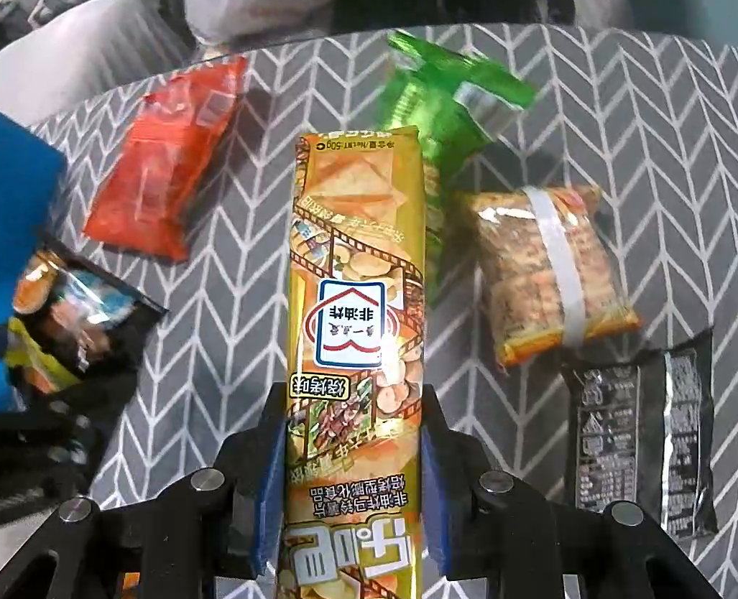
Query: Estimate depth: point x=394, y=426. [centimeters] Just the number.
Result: 10
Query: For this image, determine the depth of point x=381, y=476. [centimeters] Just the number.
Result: 10
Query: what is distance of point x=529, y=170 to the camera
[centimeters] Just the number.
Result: 22
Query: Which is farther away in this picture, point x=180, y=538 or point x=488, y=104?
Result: point x=488, y=104
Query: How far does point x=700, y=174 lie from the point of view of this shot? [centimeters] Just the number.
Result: 20
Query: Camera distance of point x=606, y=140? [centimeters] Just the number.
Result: 21
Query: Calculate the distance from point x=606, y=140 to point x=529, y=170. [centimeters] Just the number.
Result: 5
